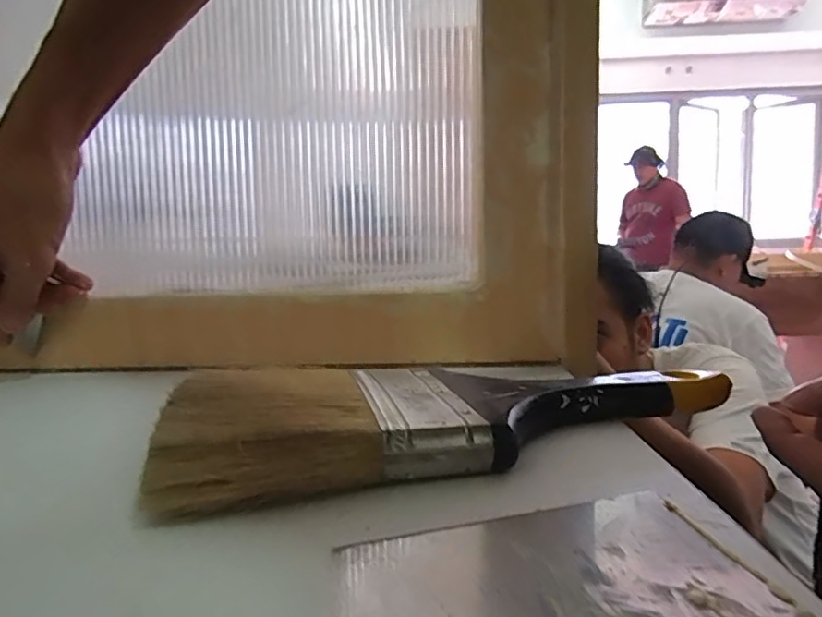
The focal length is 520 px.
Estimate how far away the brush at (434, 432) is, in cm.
21.1
